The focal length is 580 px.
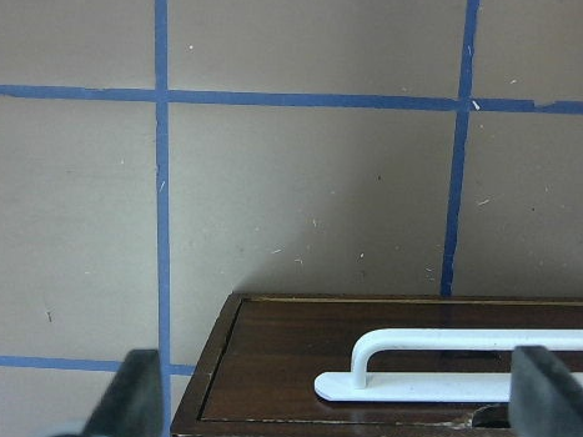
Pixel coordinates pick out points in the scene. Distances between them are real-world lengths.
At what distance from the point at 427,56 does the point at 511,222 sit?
5.90 inches

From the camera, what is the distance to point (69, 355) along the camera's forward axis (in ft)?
1.695

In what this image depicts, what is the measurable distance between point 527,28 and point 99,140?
34.8 centimetres

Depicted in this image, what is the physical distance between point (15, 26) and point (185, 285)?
24.8cm

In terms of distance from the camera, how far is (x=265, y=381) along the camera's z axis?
348 millimetres

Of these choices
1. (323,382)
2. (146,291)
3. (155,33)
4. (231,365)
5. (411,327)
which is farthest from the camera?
(146,291)

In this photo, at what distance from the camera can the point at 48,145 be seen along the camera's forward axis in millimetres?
479

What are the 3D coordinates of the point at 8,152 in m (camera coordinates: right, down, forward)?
(-0.234, -0.054, 0.482)

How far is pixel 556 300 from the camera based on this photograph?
477 millimetres

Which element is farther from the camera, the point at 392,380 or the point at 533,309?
the point at 533,309

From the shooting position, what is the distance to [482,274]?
0.483 meters

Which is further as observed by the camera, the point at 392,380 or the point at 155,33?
the point at 155,33

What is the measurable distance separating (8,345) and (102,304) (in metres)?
0.097

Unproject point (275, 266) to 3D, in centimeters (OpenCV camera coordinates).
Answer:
(-1.4, 4.0, 49.1)

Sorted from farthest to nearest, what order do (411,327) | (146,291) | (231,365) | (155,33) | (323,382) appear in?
(146,291) > (155,33) > (411,327) > (231,365) > (323,382)

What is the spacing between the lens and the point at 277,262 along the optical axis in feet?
1.606

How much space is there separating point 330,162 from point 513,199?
0.151 m

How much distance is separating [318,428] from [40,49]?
0.361 meters

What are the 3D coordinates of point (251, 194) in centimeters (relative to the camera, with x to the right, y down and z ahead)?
(-3.3, -2.0, 47.9)

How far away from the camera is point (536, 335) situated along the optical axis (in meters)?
0.326

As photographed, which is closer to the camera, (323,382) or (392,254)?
(323,382)

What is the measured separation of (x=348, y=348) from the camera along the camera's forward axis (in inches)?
15.43

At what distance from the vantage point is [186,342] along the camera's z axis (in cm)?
50.9
